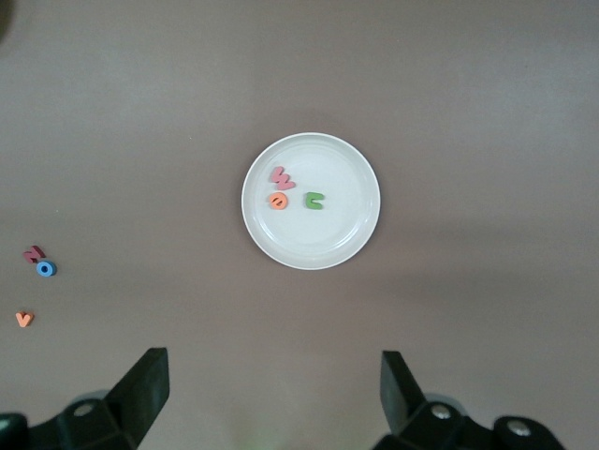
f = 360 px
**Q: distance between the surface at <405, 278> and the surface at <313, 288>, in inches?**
5.7 inches

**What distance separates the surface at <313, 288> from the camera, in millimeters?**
572 millimeters

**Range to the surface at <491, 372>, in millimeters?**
597 millimeters

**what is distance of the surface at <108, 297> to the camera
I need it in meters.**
0.585 meters

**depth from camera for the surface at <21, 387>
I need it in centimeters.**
62.7 centimeters

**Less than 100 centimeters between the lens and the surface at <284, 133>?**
Yep

